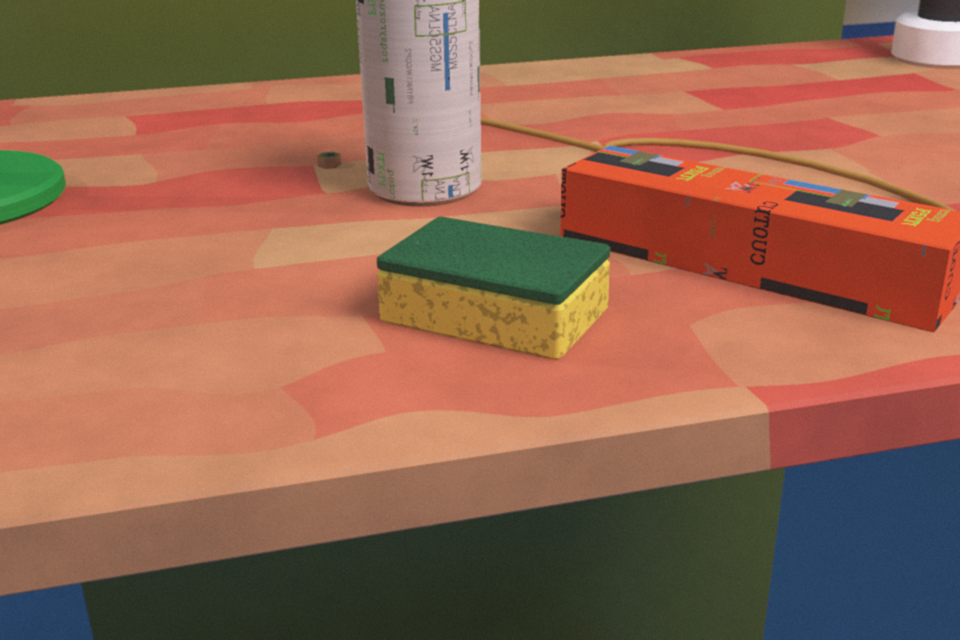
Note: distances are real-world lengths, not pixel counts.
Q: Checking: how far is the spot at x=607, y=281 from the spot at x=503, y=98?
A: 377 millimeters
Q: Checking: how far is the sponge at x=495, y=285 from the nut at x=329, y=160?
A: 265 millimeters
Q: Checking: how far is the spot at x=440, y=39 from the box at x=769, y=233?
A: 201 millimeters
